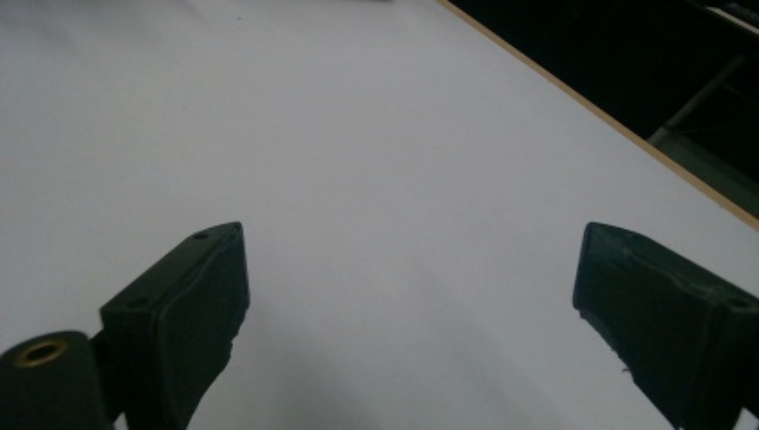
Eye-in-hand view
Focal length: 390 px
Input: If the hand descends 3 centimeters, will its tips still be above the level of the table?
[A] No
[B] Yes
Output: B
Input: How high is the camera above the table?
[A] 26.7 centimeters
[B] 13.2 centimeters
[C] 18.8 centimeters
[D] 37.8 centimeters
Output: B
